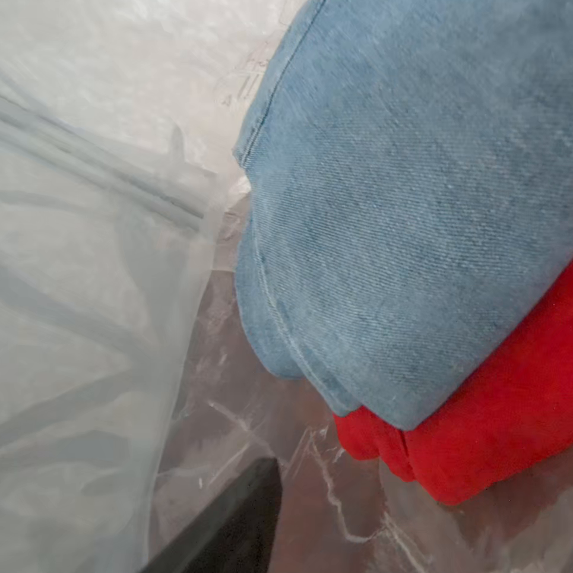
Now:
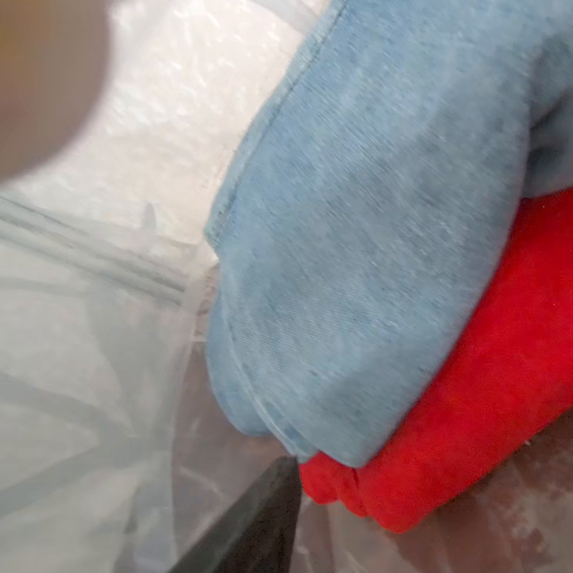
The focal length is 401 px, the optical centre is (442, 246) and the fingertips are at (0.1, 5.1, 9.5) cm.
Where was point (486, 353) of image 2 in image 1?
out of view
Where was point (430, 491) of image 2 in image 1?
[492, 462]
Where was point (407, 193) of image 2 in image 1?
[506, 92]
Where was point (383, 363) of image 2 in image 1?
[450, 313]
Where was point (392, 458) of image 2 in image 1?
[451, 423]
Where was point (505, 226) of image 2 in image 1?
out of view
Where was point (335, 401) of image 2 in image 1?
[387, 353]
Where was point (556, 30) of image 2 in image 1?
out of view
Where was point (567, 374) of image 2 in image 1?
out of view
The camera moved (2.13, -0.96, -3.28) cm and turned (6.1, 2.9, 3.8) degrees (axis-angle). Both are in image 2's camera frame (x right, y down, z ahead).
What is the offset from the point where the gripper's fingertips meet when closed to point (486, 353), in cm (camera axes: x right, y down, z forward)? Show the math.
Same point in image 1: out of view, so can't triangulate
Depth: about 15.3 cm
Right of the camera: about 1.7 cm
Down from the camera: about 3.8 cm
Offset = (right, down, depth) - fingertips = (1.7, 3.8, 15.3) - (0.1, 5.1, 9.5) = (1.6, -1.3, 5.8) cm
Between the fingers? no
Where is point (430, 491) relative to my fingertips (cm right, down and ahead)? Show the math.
Same point in image 1: (492, 462)
Lens distortion: small
Corrected for the turn = (492, 462) rotated by (-6.1, -2.9, -3.8) degrees = (491, 516)
Parallax in x = 491 - 430 = 61 px
Pixels from centre = 491 - 442 = 49 px
Depth = (focal length * move right - pixels from centre * move ahead) / parallax = (401 * 2.13 - 49 * (-3.28)) / 61 = (854.13 - (-160.72)) / 61 = 1014.85 / 61 = 16.6 cm
Right of the camera: about -0.5 cm
Down from the camera: about 9.4 cm
Offset = (right, down, depth) - fingertips = (-0.5, 9.4, 16.6) - (0.1, 5.1, 9.5) = (-0.6, 4.3, 7.1) cm
Between the fingers? no
